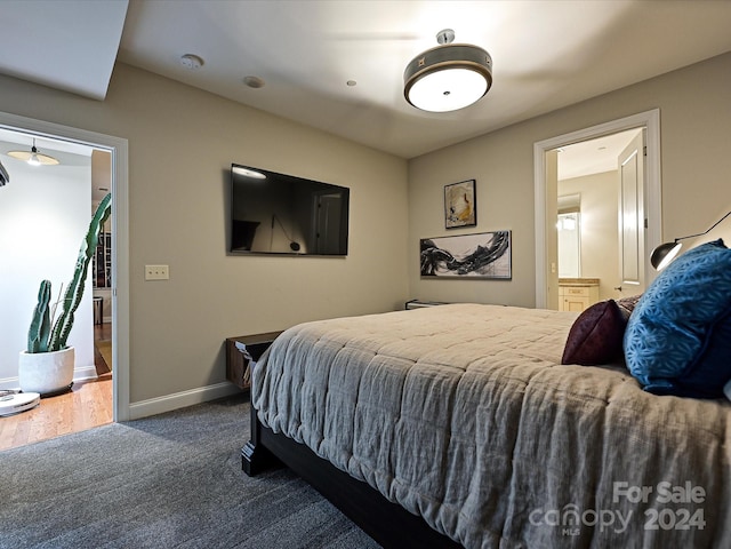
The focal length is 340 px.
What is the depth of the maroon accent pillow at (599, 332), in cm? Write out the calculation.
Edges: (561, 363), (628, 314)
Real size ~ 25.5 cm
Size in pixels = sqrt((628 - 561)**2 + (363 - 314)**2) = 83 px
Distance from the camera = focal length * real size / size in pixels = 340 * 25.5 / 83 = 104.5 cm
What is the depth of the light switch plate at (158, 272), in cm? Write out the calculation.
Edges: (144, 272), (169, 272)
Real size ~ 18.9 cm
Size in pixels = 169 - 144 = 25 px
Distance from the camera = focal length * real size / size in pixels = 340 * 18.9 / 25 = 257.0 cm
